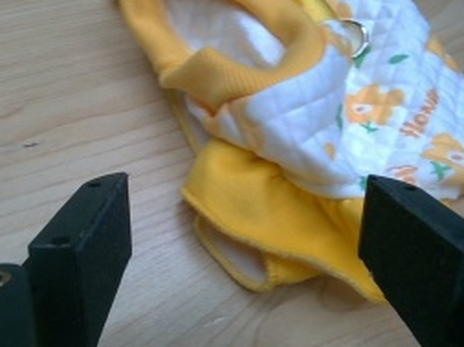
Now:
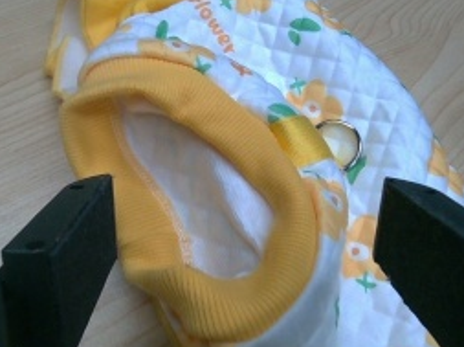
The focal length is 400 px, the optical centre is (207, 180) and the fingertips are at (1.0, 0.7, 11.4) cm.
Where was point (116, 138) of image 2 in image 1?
[159, 9]
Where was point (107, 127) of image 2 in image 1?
out of view
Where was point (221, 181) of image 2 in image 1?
[245, 31]
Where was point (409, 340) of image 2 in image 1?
[406, 157]
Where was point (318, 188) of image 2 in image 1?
[326, 29]
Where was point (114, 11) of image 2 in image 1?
out of view
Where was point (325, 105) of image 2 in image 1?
[336, 11]
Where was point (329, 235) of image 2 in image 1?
[333, 47]
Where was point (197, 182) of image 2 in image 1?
[225, 40]
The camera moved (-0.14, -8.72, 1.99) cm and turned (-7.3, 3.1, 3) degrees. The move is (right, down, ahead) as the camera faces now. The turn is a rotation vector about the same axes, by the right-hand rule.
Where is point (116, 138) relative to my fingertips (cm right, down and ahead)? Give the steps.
Match in image 1: (159, 9)
Lens distortion: small
Corrected for the turn = (159, 9) rotated by (7.3, -3.1, -3) degrees = (122, -53)
Parallax in y = -53 − 138 = -191 px
Pixels from centre = -53 − 180 = -233 px
Depth = (focal length × move down − pixels from centre × move ahead) ÷ parallax = (400 × (-8.72) − (-233) × 1.99) ÷ (-191) = (-3488 − (-463.67)) ÷ (-191) = -3024.33 ÷ (-191) = 15.8 cm
Right of the camera = (x − centre x) × depth ÷ focal length = (116 − 207) × 15.8 ÷ 400 = -3.6 cm
Down from the camera = (y − centre y) × depth ÷ focal length = (138 − 180) × 15.8 ÷ 400 = -1.7 cm
From the fingertips = (right, down, depth) − fingertips = (-3.6, -1.7, 15.8) − (1.0, 0.7, 11.4) = (-4.6, -2.4, 4.4) cm
Between the fingers? no
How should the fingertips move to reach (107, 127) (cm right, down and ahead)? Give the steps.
Match in image 1: out of view, so can't triangulate
Depth by eye ≈ 15.2 cm
Right of the camera = (x − centre x) × depth ÷ focal length = (107 − 207) × 15.2 ÷ 400 = -3.8 cm
Down from the camera = (y − centre y) × depth ÷ focal length = (127 − 180) × 15.2 ÷ 400 = -2.0 cm
From the fingertips = (right, down, depth) − fingertips = (-3.8, -2.0, 15.2) − (1.0, 0.7, 11.4) = (-4.8, -2.7, 3.8) cm
Between the fingers? no
